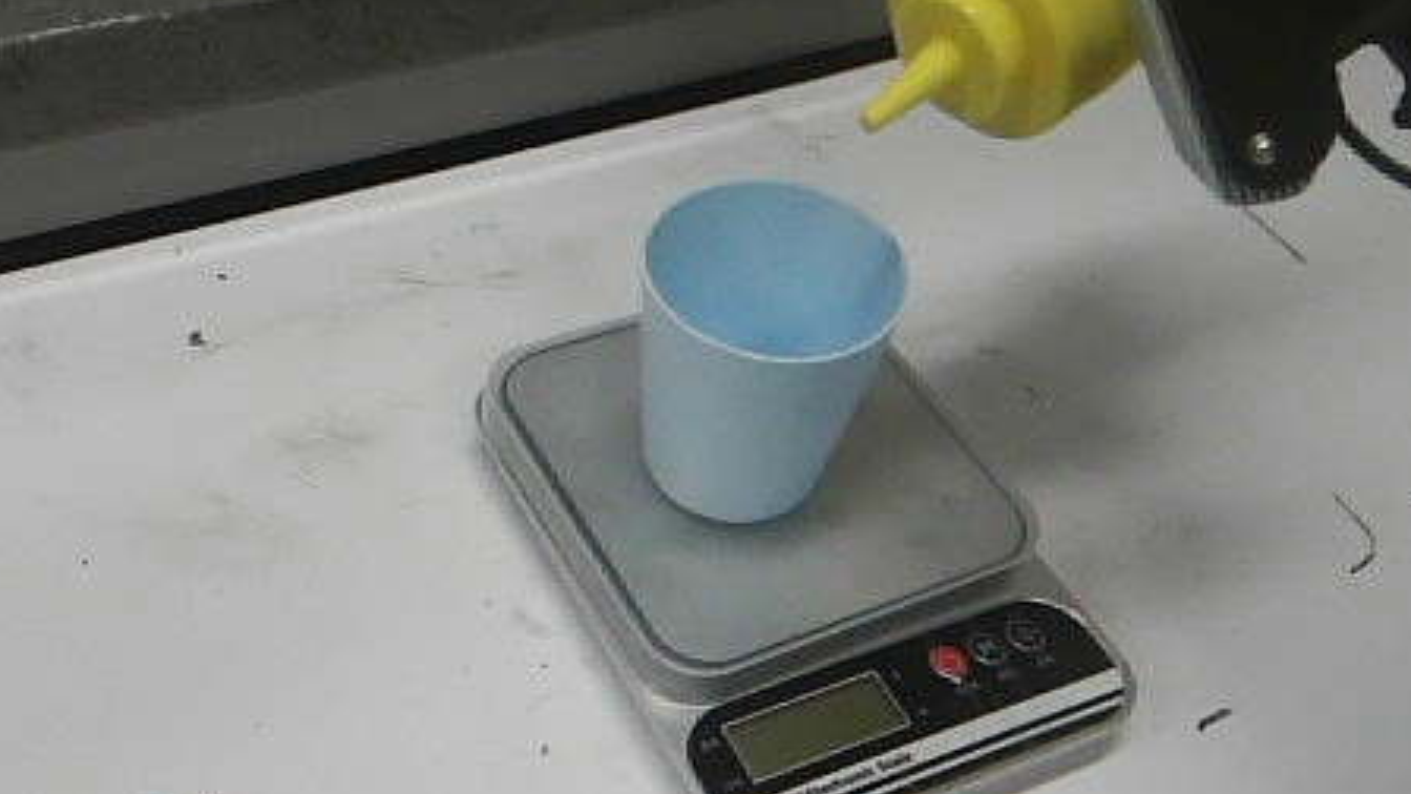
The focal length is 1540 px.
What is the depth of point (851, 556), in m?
0.479
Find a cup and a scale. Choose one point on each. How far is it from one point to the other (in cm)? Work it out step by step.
Cup: pixel (773, 285), depth ≈ 46.9 cm
Scale: pixel (870, 656), depth ≈ 47.2 cm
Difference in the image plane ≈ 11.7 cm
Depth difference = 47.2 - 46.9 = 0.3 cm
Total distance = √(difference in the image plane² + depth difference²) = √(11.7² + 0.3²) = 11.7 cm
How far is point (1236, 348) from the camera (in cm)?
60.9
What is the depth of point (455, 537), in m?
0.521
